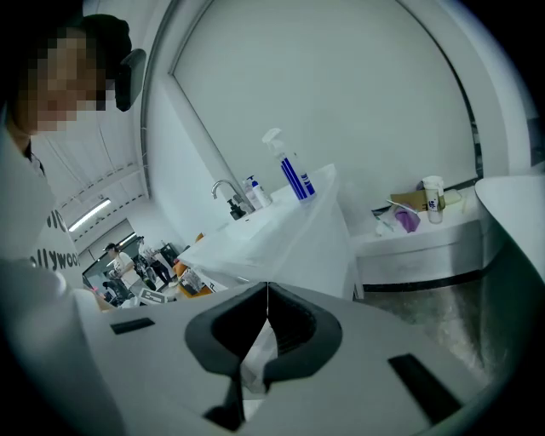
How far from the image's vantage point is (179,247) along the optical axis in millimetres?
3581

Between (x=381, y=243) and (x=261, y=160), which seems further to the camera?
(x=261, y=160)

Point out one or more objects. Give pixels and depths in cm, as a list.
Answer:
- tap [244,205]: 72.7 cm
- spray bottle [289,171]: 35.4 cm

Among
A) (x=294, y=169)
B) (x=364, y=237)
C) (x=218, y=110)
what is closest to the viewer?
(x=294, y=169)

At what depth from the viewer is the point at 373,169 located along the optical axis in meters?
0.510

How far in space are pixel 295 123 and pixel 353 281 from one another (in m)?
0.909

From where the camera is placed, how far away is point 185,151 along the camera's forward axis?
3.081 feet

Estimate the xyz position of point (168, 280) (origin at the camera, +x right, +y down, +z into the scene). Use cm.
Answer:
(-253.9, 151.2, 255.5)

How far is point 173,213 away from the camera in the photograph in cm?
231.0

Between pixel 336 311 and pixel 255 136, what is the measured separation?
0.917 m

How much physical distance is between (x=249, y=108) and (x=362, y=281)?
126.1 cm

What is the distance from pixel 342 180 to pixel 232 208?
68.1 centimetres

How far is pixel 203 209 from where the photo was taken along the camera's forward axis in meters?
1.292

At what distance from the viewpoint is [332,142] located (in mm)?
553

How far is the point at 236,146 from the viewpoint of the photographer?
85.6 cm

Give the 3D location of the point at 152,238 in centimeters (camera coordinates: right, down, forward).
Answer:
(-357.5, 56.8, 312.3)

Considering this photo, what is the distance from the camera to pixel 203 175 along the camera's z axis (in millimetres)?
970

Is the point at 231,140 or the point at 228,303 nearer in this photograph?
the point at 228,303
